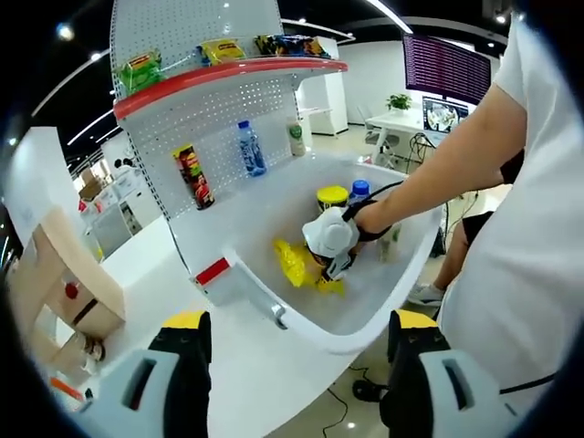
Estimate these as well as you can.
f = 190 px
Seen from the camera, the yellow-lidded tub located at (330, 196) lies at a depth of 41.3cm.
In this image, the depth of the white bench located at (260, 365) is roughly 33.7cm.
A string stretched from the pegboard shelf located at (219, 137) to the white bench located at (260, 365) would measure 71.6cm.
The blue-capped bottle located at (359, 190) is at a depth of 43.4cm.
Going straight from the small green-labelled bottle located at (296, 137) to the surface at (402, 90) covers 439.5cm.
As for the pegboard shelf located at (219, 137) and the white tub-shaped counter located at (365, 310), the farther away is the pegboard shelf.
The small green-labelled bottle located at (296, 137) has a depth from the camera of 73.0cm.
